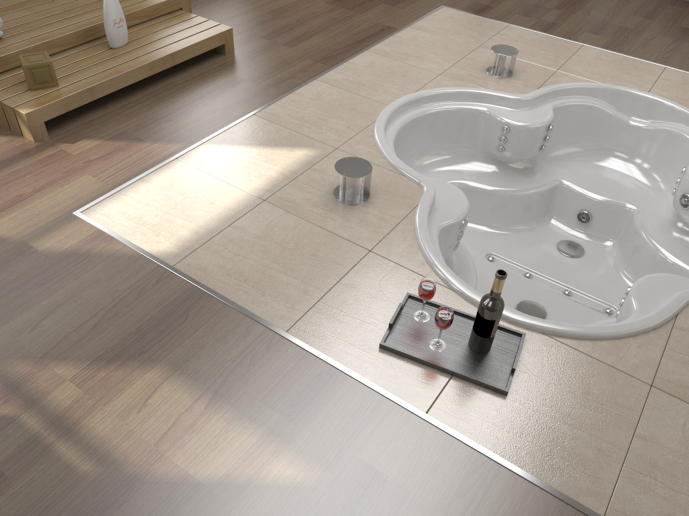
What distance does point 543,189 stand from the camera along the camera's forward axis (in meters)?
3.25

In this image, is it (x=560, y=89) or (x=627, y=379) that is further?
(x=560, y=89)

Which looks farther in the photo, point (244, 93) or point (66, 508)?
point (244, 93)

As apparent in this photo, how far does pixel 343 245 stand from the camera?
2189 mm

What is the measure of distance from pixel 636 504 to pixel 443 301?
80 centimetres

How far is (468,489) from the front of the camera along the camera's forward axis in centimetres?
151

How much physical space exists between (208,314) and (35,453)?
2.01 ft

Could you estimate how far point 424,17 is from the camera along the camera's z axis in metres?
3.97

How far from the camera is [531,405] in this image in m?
1.71

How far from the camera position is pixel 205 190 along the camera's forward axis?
2403mm

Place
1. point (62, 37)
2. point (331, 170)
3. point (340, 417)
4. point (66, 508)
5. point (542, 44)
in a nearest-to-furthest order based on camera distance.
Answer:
point (66, 508) < point (340, 417) < point (331, 170) < point (62, 37) < point (542, 44)

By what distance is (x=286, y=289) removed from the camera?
2.01 meters

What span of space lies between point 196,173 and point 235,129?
1.29ft

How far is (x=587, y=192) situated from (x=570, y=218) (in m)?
0.18

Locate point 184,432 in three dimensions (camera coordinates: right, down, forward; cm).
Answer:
(-43, 46, 159)

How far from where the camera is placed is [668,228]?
2.99 m

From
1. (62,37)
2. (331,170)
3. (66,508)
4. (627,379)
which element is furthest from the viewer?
(62,37)

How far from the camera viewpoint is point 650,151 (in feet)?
10.8

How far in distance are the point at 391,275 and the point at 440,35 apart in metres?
2.25

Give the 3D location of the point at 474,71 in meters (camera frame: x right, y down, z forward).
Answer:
(0.74, -1.06, 3.37)

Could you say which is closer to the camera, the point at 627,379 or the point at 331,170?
the point at 627,379

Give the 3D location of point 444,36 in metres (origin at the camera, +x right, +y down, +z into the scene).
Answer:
(0.63, -1.39, 3.74)

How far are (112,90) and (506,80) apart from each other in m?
2.06
